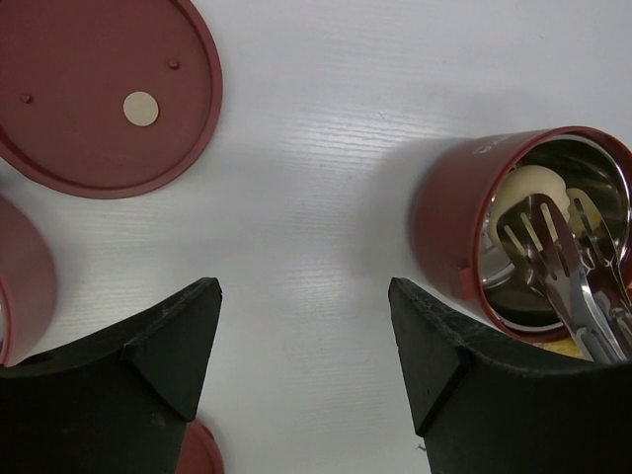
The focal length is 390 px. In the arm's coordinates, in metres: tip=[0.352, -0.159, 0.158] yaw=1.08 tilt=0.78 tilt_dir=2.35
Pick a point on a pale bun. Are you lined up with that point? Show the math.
Pale bun: pixel (528, 190)
Where the gripper would land if lowered vertically: (256, 236)
Error right in the image ≈ 0.165 m
Error up in the image ≈ 0.033 m
Image right, in the arm's axes = (cos(yaw), sin(yaw)) = (cos(1.08), sin(1.08)) = (0.471, 0.882)
Image up, in the arm's axes = (-sin(yaw), cos(yaw)) = (-0.882, 0.471)
Move = error right × image right + error up × image up = 0.165 × (0.471, 0.882) + 0.033 × (-0.882, 0.471) = (0.049, 0.161) m
Target = tip + move = (0.352, -0.159) + (0.049, 0.161) = (0.401, 0.002) m
Length of the move = √(0.049² + 0.161²) = 0.168 m
Lined up (within 0.02 m)? 0.168 ≥ 0.02, so no
